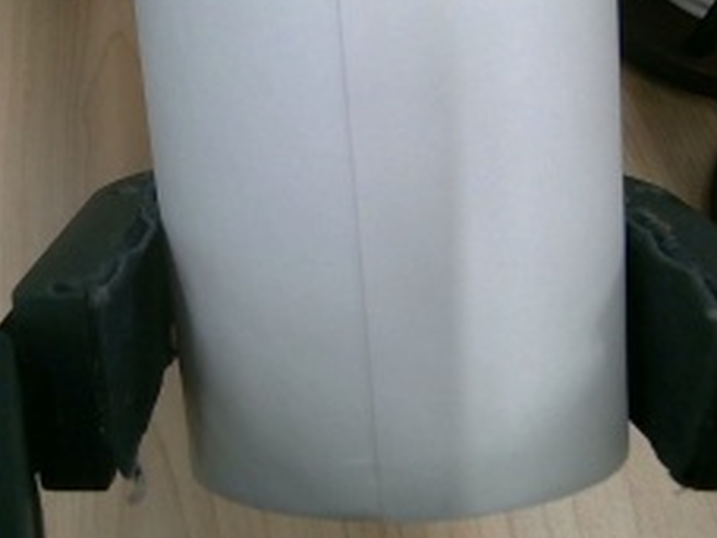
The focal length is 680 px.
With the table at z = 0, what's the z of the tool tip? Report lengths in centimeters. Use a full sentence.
To bring its tips level with the table, the hand must descend 7.5cm.

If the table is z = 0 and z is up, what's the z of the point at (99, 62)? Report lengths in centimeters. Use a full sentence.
The point at (99, 62) is 0.0cm above the table.

